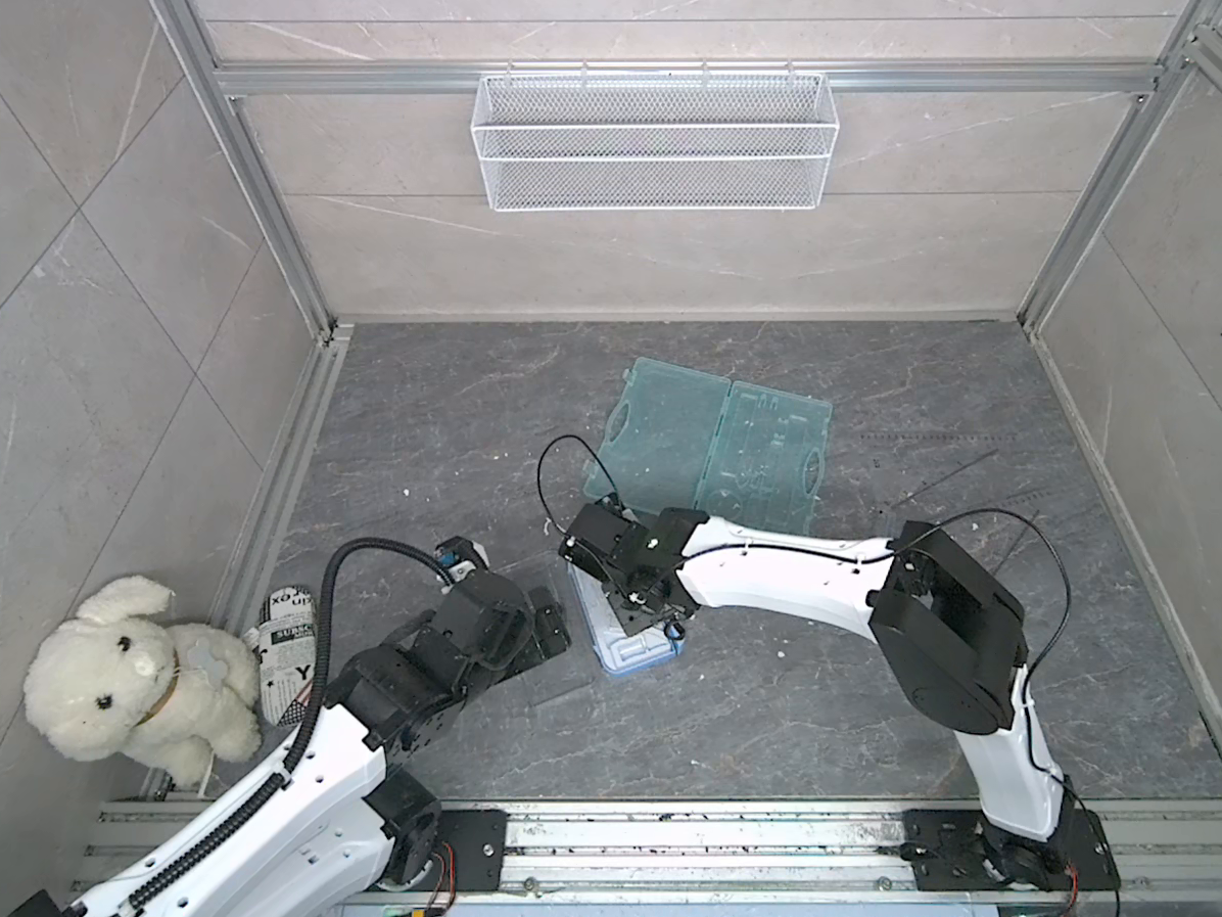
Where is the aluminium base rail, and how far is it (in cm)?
(555, 852), 76.5 cm
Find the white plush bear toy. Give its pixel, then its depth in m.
(193, 699), 0.762 m
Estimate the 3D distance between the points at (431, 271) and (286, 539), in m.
0.464
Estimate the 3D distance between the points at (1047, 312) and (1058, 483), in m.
0.338
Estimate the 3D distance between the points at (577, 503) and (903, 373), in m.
0.548
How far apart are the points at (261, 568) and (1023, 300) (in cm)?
124.1
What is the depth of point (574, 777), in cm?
80.0
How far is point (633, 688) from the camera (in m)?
0.858
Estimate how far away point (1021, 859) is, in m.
0.641
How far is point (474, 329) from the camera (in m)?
1.226
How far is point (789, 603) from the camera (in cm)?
57.6
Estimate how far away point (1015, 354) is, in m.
1.196
